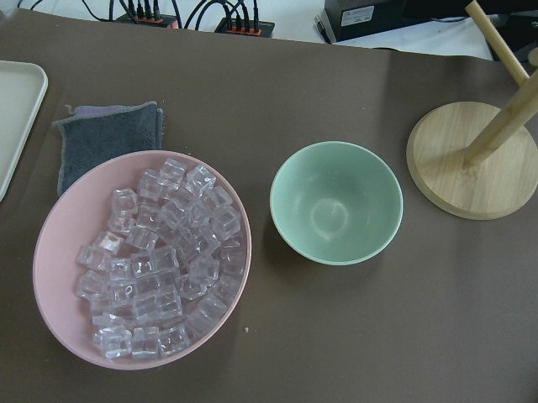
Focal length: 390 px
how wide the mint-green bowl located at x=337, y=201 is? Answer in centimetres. 13.4
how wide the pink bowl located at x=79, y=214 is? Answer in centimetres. 19.8
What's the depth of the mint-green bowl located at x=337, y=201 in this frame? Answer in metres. 0.443
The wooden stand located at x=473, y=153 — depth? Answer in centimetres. 43.4
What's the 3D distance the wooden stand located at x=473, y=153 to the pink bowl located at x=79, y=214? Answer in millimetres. 427
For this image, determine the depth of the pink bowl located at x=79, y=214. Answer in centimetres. 39.1
